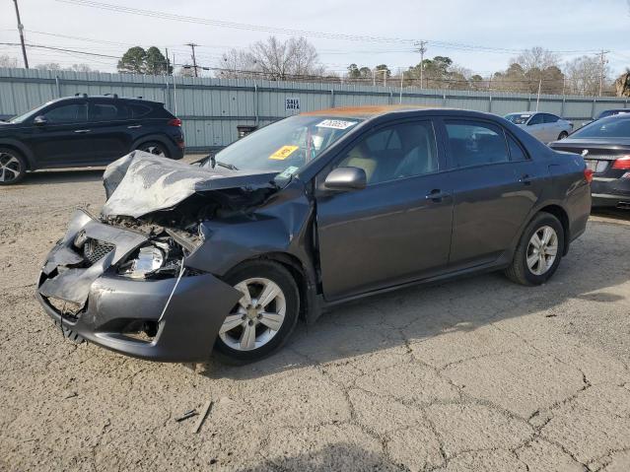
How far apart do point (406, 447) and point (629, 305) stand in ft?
9.81

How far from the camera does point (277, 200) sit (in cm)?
328

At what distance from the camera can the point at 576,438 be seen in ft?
8.58

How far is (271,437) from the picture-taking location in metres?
2.58

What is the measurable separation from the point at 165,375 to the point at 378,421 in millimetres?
1325

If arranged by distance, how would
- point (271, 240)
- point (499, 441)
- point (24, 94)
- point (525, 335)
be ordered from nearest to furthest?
point (499, 441) < point (271, 240) < point (525, 335) < point (24, 94)

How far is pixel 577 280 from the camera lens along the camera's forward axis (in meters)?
5.02

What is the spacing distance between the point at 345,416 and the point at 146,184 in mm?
1928

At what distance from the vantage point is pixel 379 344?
11.8 ft

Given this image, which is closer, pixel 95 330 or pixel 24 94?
pixel 95 330

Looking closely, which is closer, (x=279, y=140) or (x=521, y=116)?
(x=279, y=140)

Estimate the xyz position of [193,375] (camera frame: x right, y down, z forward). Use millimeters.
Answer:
(-747, 862, 3117)

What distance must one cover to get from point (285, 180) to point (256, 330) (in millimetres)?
1010

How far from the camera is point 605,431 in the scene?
8.78ft

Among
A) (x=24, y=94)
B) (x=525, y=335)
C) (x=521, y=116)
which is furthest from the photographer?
(x=521, y=116)

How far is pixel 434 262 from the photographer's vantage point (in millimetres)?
4038

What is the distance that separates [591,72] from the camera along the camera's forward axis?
62.0 meters

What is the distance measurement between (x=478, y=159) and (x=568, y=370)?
6.08 ft

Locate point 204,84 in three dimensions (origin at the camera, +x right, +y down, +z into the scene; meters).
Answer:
(-3.89, -5.34, 17.82)

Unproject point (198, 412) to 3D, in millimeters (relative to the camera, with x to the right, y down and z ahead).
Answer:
(-635, 963, 2761)

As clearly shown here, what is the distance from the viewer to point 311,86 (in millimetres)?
20053

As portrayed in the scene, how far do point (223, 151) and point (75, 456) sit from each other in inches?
112
